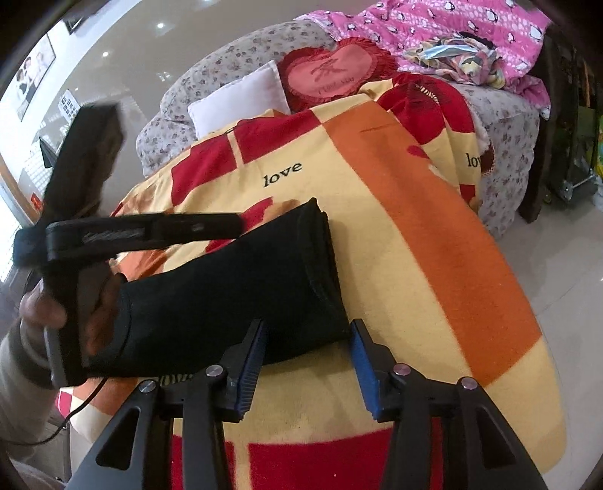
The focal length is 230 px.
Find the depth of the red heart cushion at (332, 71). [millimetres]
578 mm
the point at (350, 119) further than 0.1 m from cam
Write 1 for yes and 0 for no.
1
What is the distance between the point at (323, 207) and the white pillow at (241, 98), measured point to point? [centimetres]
76.2 cm
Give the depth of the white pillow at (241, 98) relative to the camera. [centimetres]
66.2 cm
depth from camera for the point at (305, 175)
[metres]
0.256 m
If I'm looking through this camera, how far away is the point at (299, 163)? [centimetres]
27.9 cm
